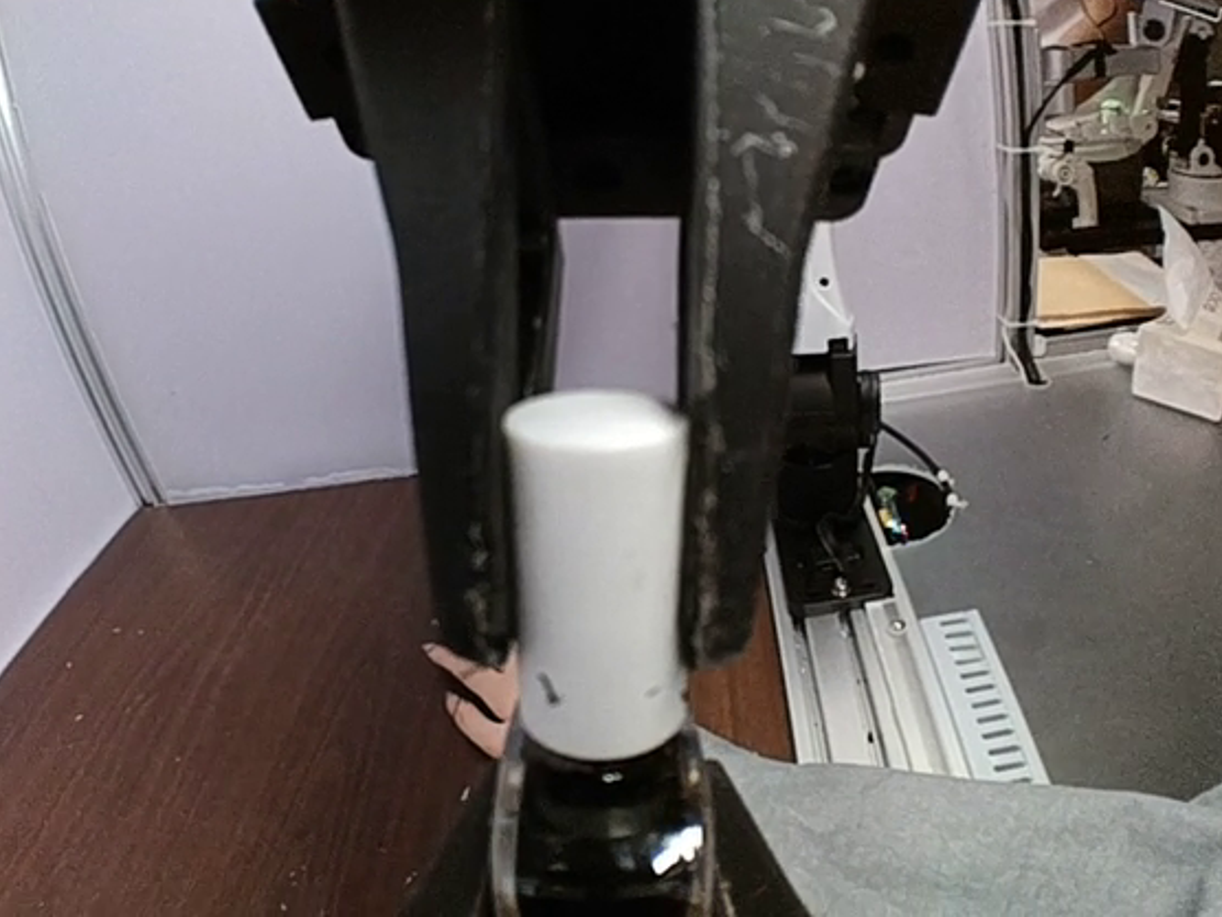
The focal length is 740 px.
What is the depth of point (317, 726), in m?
0.440
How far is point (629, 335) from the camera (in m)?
0.691
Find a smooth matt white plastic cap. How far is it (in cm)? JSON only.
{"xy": [598, 456], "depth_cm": 5.4}
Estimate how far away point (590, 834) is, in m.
0.062
